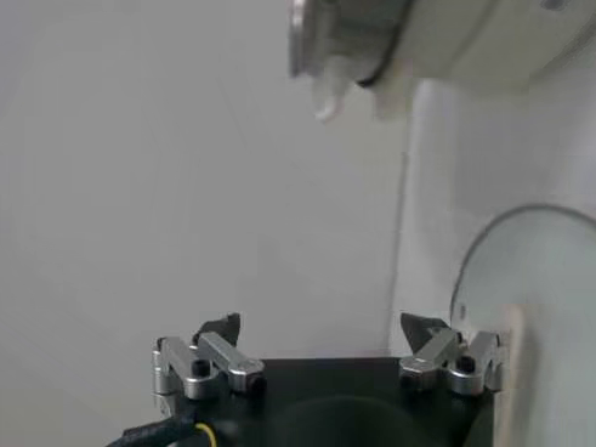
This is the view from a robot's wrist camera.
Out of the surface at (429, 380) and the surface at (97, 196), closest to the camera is the surface at (429, 380).
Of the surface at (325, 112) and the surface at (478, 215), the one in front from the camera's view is the surface at (325, 112).
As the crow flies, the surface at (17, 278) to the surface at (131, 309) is 185 millimetres.
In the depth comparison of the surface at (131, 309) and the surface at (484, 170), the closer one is the surface at (484, 170).
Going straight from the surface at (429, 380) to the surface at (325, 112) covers 245 millimetres.
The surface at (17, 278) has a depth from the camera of 640 millimetres.
